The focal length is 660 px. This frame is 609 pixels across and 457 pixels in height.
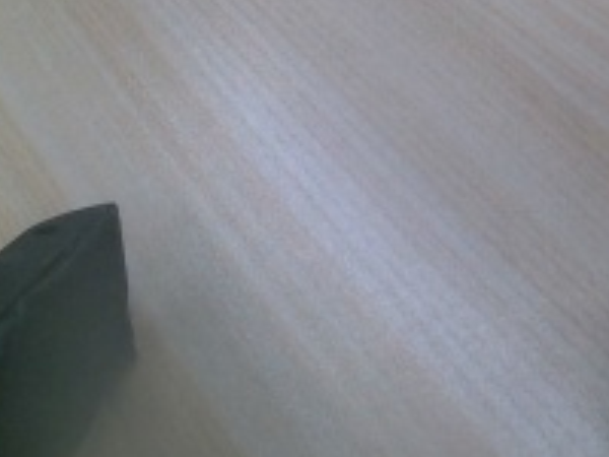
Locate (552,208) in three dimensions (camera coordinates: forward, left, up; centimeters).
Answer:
(10.7, -4.1, 0.3)

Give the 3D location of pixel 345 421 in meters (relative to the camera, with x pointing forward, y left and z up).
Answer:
(0.096, -0.006, -0.028)

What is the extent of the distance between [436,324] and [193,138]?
5.3 centimetres

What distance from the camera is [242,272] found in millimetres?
107

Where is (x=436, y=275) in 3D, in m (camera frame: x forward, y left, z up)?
(0.104, -0.021, -0.007)

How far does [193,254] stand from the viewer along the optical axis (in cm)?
10.9

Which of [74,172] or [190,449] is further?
[74,172]

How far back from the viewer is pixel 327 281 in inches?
4.14

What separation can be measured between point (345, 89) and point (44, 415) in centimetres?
7.5

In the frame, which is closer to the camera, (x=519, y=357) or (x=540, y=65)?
(x=519, y=357)

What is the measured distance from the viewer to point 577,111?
11.5 centimetres

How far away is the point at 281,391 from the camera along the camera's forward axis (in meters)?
0.098

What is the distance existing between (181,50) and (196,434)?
0.071m

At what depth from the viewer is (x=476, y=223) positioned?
107mm

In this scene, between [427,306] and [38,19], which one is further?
[38,19]

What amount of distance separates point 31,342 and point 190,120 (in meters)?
0.062

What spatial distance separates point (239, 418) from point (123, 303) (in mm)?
24

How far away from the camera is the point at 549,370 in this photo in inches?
3.78

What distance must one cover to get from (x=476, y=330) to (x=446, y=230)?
1.7cm

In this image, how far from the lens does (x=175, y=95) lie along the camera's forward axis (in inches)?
4.83

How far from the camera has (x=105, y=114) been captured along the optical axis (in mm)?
122
